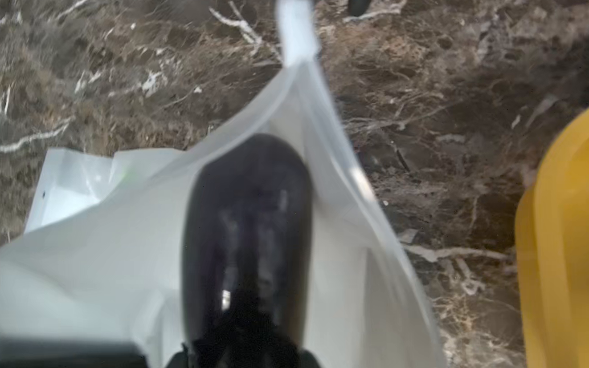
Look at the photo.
Tell me the distance from the viewpoint to the spot at 584,17. Measure in mm. Roughly is fine. The depth is 224 millimetres.
At what distance from the camera does the spot at 320,353 appear? Measure in mm. Roughly is fine. Approximately 202 millimetres.
Is the spot at 431,178 or is the spot at 539,324 the farther one from the camera? The spot at 431,178 sits farther back.
